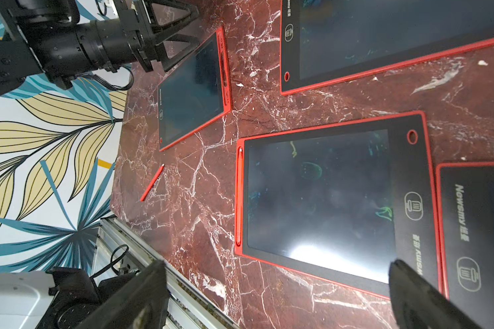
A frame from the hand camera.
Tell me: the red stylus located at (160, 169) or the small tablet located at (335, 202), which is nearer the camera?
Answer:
The small tablet is the nearer one.
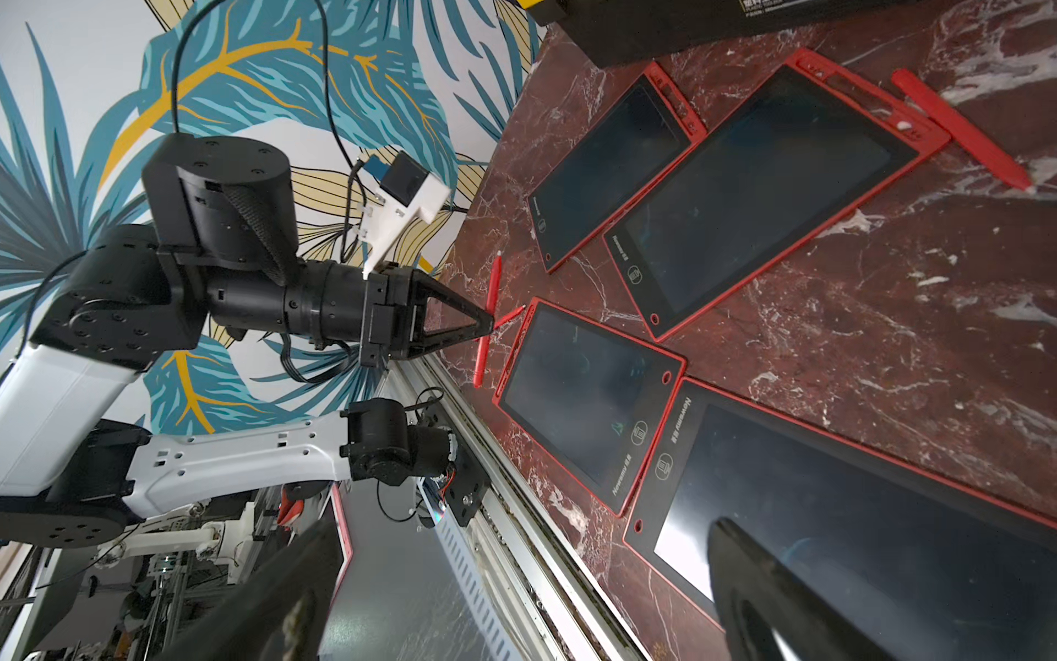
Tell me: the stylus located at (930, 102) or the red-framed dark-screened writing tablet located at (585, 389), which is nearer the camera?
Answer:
The stylus is the nearer one.
